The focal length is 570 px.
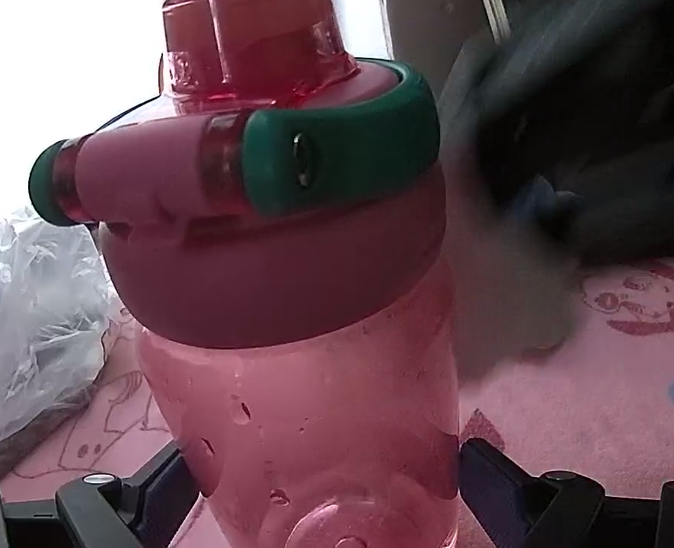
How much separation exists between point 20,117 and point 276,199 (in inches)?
23.74

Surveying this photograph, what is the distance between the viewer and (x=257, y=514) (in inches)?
4.45

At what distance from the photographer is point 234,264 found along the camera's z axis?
0.267ft

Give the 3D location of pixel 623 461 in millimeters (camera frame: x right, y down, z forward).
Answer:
(118, 75, 202)

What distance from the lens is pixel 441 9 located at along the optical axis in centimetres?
51.5

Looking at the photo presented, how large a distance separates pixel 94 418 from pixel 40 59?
44.5 centimetres

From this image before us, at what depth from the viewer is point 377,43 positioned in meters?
0.546

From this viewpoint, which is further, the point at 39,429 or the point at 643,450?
the point at 39,429

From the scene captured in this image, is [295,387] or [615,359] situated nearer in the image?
[295,387]

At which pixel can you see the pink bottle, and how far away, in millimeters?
(317, 415), 98 millimeters

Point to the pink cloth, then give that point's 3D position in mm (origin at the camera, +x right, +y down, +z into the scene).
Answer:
(637, 407), at (136, 58, 225)

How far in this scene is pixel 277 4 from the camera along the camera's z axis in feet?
0.255

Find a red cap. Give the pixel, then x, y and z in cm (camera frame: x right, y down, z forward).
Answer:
(256, 26), at (-1.2, -3.7, 7.8)

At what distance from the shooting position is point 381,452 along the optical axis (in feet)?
0.348

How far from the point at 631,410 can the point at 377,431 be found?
17.6 centimetres

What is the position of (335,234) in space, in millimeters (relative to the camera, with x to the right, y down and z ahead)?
(0, -6, 81)

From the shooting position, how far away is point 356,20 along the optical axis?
1.832 feet

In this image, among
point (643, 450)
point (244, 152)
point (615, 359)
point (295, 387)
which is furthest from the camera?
point (615, 359)

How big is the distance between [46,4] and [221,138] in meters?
0.601

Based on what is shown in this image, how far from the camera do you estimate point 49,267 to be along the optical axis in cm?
27.8
